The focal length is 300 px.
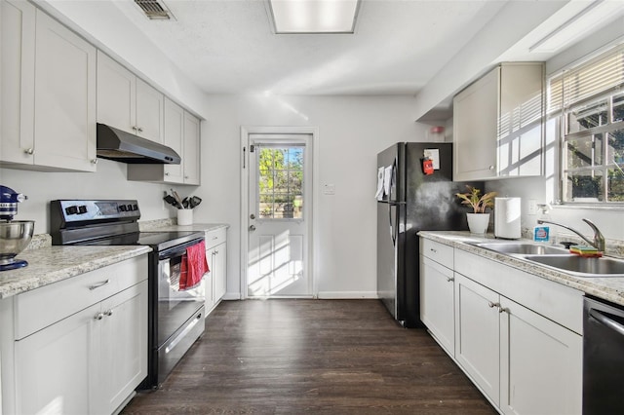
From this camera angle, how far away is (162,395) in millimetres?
1839

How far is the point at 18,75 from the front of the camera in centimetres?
135

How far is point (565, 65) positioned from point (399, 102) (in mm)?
1734

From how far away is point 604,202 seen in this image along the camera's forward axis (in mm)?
1722

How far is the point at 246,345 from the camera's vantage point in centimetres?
246

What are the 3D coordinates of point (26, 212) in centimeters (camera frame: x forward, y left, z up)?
(170, 163, -3)

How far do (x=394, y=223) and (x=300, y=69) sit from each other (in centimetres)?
172

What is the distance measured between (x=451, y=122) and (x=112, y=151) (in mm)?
3321

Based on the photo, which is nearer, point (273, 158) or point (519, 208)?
point (519, 208)

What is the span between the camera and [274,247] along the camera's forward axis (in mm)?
3580

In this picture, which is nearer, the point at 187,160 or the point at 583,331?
the point at 583,331

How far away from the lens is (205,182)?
3.53 metres

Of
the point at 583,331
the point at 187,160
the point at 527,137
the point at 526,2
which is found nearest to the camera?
the point at 583,331

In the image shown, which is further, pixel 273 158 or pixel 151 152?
pixel 273 158

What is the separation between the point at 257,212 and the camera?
359 centimetres

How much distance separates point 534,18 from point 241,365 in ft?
9.37

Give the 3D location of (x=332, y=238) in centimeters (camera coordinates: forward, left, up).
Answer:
(355, -25, -37)

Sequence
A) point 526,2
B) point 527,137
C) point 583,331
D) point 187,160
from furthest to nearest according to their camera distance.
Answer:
point 187,160, point 527,137, point 526,2, point 583,331

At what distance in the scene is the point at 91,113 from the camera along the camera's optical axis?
1780mm

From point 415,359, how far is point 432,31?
2445 millimetres

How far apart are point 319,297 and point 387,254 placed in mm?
1020

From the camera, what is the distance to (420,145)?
275 centimetres

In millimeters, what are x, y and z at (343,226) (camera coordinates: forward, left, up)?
(3545, -377, -226)
